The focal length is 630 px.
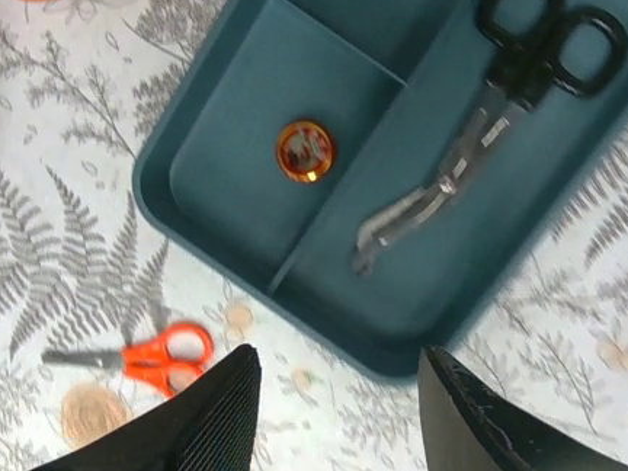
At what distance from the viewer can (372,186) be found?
0.920 ft

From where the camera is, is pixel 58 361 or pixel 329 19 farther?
pixel 58 361

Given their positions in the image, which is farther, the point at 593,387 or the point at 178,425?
the point at 593,387

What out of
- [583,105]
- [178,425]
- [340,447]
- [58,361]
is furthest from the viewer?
[58,361]

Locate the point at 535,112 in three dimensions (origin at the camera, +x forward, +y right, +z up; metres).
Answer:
(0.264, 0.093, 0.051)

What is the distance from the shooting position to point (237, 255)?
0.960ft

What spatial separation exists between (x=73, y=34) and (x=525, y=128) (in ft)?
0.68

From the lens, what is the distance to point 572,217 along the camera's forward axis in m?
0.27

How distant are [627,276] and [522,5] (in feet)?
0.40

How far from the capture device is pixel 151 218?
272 mm

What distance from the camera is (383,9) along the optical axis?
27.1 cm

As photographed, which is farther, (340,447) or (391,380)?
(340,447)

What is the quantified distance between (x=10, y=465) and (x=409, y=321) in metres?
0.23

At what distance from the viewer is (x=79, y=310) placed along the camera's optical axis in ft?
1.04

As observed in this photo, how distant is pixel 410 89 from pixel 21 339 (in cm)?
23.1

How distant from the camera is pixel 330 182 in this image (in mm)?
283

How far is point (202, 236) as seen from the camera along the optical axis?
0.944ft

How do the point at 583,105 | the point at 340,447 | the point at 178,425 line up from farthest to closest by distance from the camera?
1. the point at 340,447
2. the point at 583,105
3. the point at 178,425

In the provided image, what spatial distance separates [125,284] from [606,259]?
0.22 m

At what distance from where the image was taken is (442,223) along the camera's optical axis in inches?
10.89

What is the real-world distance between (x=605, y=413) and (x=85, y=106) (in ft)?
0.92

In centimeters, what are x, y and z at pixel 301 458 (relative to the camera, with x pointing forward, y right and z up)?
(30.4, -0.6, -11.1)

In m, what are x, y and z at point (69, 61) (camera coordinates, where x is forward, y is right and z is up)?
(0.303, -0.113, 0.080)
